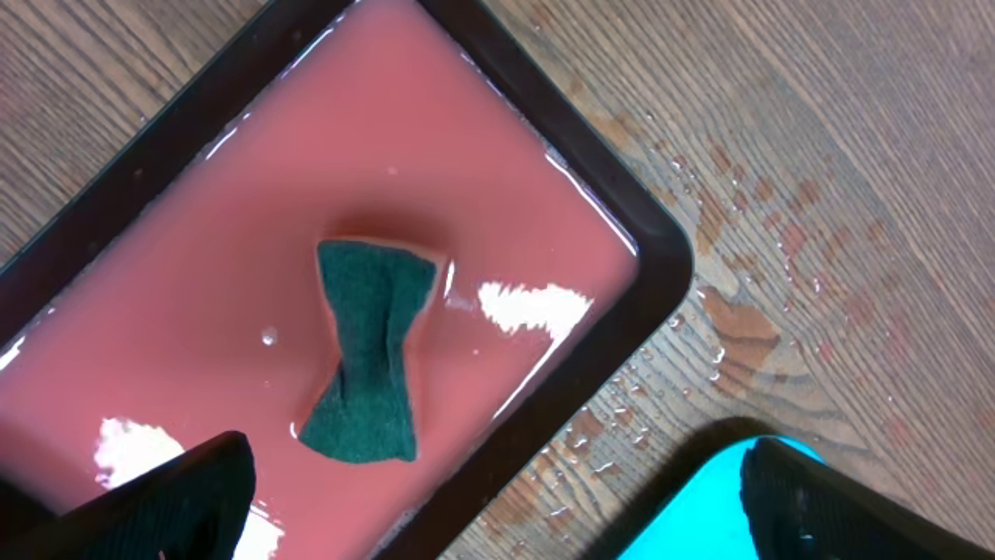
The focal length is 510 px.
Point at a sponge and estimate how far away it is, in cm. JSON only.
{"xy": [378, 279], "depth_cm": 19.4}
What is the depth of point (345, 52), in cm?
20.6
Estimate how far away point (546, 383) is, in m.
0.239
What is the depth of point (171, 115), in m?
0.172
